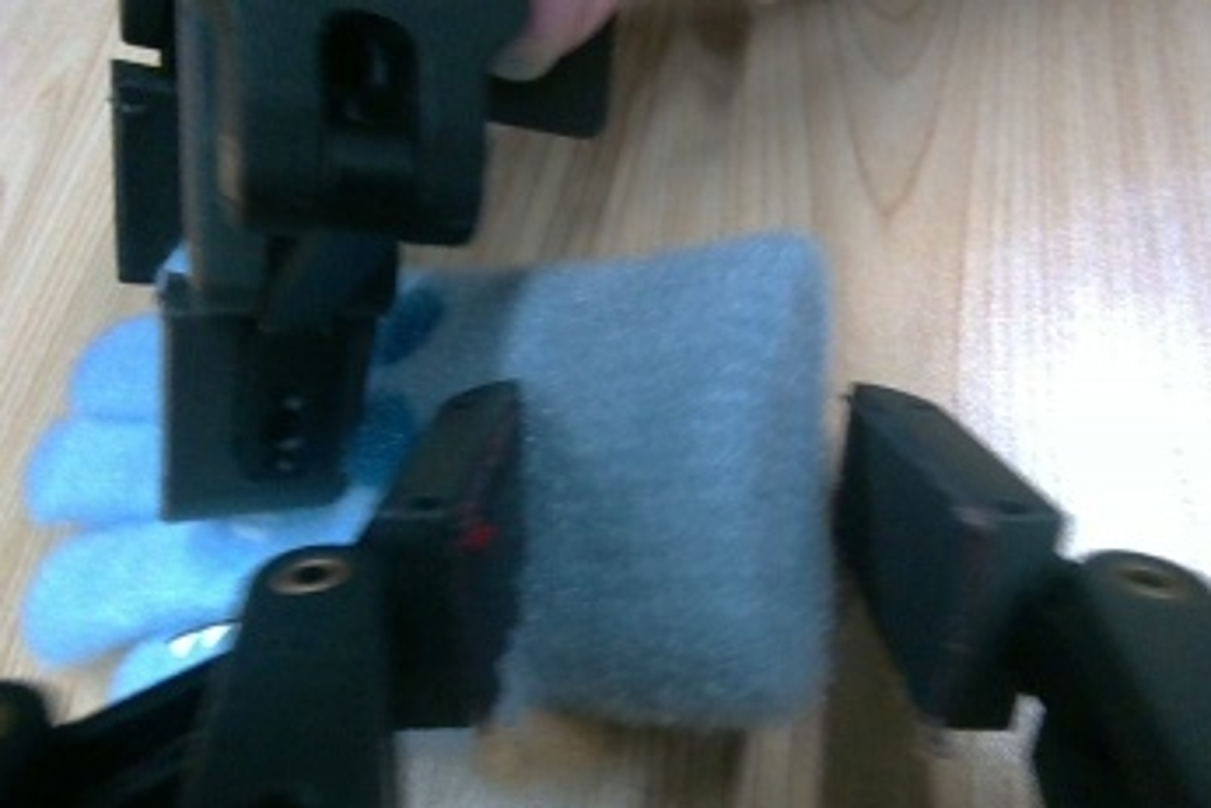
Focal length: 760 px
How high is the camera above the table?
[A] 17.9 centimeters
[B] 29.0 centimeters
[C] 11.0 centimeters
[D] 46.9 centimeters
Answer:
C
